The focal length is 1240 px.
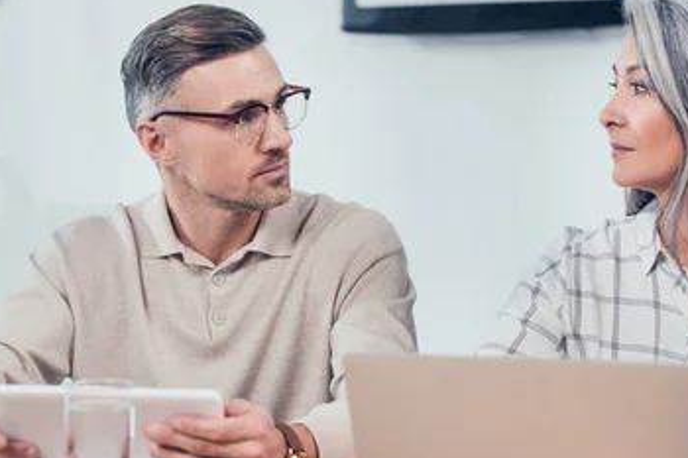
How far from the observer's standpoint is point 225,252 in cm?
201

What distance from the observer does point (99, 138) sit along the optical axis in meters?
3.04

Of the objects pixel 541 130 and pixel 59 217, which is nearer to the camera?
pixel 541 130

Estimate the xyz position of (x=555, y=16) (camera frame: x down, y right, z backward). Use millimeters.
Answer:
(-418, 416, -2450)

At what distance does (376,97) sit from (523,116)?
33 cm

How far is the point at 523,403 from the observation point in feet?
3.48

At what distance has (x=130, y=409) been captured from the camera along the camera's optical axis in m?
1.20

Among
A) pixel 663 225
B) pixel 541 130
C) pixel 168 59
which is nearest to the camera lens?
pixel 663 225

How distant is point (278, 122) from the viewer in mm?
2011

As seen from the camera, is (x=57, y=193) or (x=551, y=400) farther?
(x=57, y=193)

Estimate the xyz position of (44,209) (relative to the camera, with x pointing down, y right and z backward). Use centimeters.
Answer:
(-5, -76, -314)

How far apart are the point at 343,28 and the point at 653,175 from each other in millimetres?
1146

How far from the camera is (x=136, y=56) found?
2.08m

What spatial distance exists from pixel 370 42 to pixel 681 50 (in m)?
1.12

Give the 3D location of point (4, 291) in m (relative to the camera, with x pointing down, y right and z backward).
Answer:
(0.16, -0.88, -3.22)

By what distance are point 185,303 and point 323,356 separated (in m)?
0.23

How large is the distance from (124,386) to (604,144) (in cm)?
147

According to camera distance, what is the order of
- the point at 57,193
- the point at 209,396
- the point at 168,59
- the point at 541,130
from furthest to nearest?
the point at 57,193, the point at 541,130, the point at 168,59, the point at 209,396

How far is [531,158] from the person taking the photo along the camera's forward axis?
253cm

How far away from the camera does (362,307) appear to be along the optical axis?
6.21 feet

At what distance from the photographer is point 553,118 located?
8.23ft

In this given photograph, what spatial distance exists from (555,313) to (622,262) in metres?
0.12
